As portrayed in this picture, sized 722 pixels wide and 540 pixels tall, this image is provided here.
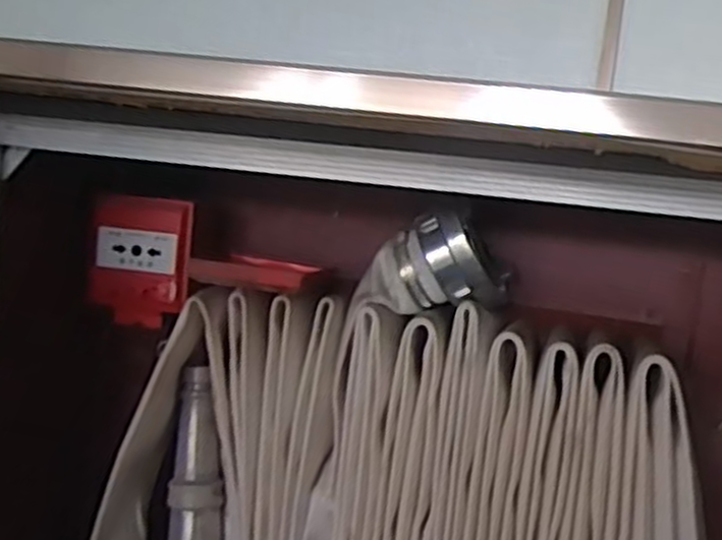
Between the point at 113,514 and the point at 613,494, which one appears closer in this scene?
the point at 613,494

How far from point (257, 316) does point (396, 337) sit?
0.372 ft

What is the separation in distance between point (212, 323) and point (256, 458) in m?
0.116

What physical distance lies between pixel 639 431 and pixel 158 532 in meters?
0.416

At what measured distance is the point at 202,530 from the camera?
70.5 cm

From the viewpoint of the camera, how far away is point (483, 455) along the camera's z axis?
2.019 ft

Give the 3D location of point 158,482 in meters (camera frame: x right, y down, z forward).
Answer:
(-0.181, 0.191, 0.730)

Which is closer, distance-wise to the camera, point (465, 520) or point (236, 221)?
point (465, 520)

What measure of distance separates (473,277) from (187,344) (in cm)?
24.9

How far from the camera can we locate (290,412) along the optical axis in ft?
2.134

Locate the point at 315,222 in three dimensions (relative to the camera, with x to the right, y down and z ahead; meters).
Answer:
(-0.043, -0.045, 0.778)

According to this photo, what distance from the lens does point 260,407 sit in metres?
0.664

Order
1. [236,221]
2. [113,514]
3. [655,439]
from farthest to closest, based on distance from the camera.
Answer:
[236,221]
[113,514]
[655,439]

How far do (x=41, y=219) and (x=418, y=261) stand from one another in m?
0.294

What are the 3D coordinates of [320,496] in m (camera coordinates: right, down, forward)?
(-0.033, 0.184, 0.654)

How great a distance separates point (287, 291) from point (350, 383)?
0.089 metres

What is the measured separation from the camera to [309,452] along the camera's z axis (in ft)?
2.136

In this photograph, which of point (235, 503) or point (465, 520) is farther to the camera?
point (235, 503)

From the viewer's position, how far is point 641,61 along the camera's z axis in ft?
1.146

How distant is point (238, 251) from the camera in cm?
80.3

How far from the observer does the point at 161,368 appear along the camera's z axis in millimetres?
665

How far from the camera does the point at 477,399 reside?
61.0cm

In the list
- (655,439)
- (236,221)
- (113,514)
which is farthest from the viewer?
(236,221)
